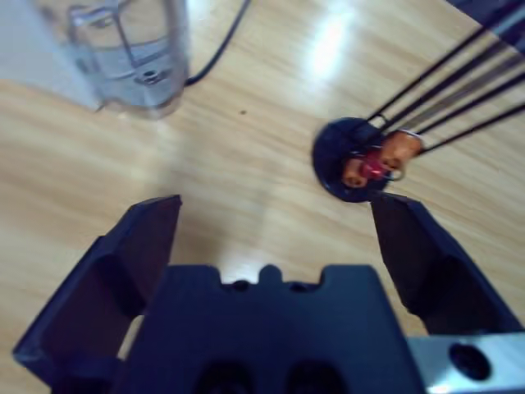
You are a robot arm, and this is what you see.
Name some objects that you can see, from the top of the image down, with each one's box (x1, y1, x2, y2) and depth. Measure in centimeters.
black cable: [185, 0, 251, 86]; 27.3 cm
clear plastic pitcher: [36, 0, 189, 115]; 18.0 cm

